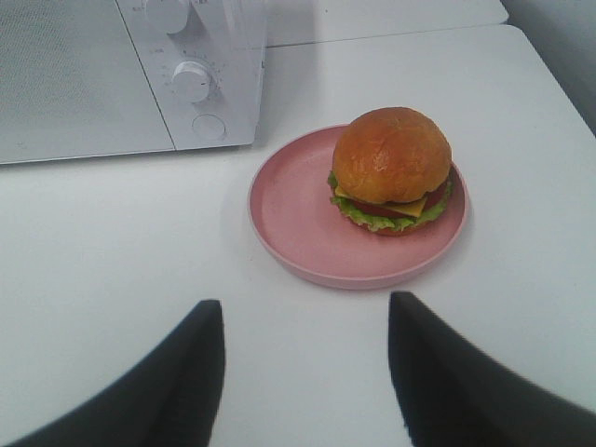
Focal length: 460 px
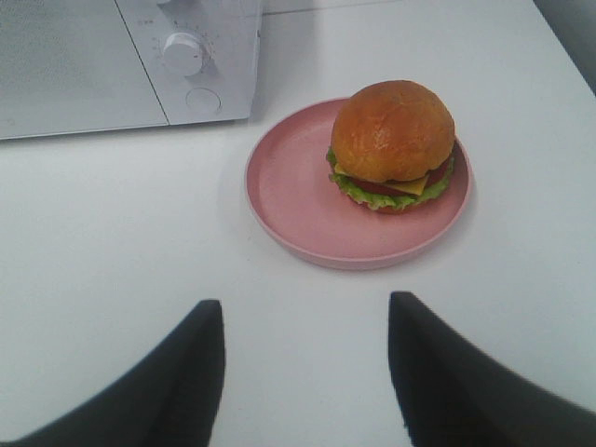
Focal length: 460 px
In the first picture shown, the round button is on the left.
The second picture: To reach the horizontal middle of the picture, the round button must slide right.
